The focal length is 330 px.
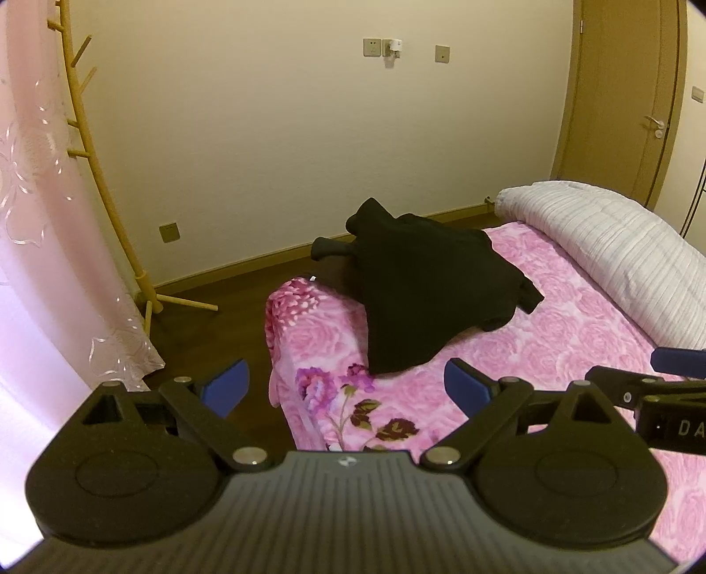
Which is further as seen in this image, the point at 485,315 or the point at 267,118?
the point at 267,118

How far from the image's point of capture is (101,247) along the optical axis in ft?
2.80

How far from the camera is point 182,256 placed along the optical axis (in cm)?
142.0

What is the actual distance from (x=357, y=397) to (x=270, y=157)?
1.14 m

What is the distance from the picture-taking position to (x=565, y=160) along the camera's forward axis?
6.643 feet

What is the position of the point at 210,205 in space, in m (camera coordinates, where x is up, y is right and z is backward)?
(0.338, -0.621, -1.352)

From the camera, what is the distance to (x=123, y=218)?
1.18m

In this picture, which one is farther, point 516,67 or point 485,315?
point 516,67

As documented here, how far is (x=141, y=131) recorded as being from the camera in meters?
1.02

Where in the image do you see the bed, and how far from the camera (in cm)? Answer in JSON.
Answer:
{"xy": [529, 346], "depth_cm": 64.1}

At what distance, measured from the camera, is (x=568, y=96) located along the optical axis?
5.708 ft

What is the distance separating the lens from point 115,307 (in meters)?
0.90

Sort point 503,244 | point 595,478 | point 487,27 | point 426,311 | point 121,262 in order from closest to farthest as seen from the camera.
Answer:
1. point 595,478
2. point 426,311
3. point 503,244
4. point 121,262
5. point 487,27

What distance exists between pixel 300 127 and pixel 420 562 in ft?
4.87

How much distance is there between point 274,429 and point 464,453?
3.595 feet

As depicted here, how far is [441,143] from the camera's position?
1.67m

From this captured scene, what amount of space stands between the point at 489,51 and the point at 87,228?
2.00 metres

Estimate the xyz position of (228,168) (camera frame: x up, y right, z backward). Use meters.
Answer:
(0.480, -0.523, -1.291)
